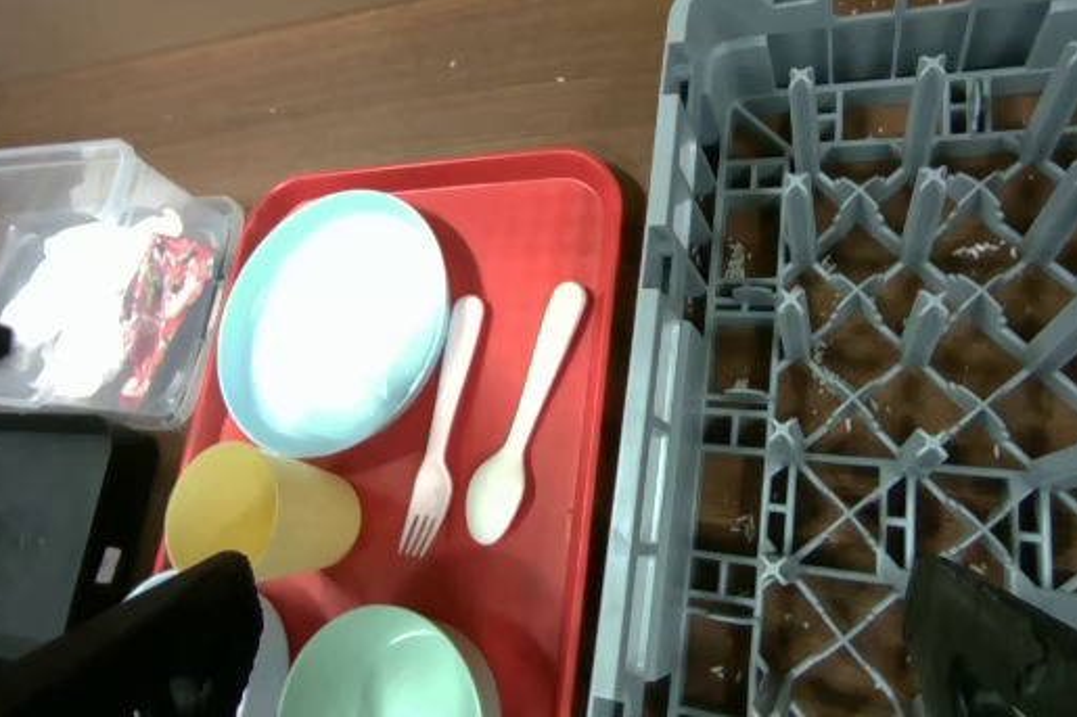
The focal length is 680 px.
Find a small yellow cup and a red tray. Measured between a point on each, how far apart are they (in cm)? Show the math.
Small yellow cup: pixel (260, 504), depth ~ 36.0 cm
Red tray: pixel (519, 212), depth ~ 43.8 cm
Offset across the image ~ 21.5 cm
Depth offset = 43.8 - 36.0 = 7.8 cm
Straight-line distance = sqrt(offset across the image**2 + depth offset**2) = sqrt(21.5**2 + 7.8**2) = 22.9 cm
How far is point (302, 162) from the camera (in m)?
0.528
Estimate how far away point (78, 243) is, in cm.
56.3
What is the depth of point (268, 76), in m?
0.574
